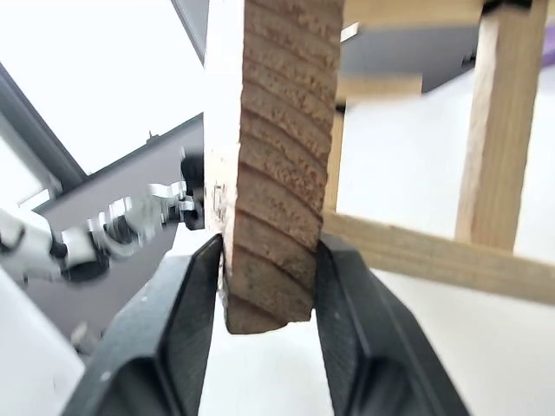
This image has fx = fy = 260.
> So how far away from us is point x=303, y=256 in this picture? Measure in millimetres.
The depth is 86mm.
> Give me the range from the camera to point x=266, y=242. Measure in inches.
Maybe 3.3in.
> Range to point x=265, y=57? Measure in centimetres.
It's roughly 8.1cm from the lens.
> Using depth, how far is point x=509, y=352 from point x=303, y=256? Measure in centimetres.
It comes to 20.2cm.
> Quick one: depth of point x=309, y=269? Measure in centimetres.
Point x=309, y=269 sits about 8.7cm away.
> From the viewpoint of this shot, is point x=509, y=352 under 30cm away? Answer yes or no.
Yes.
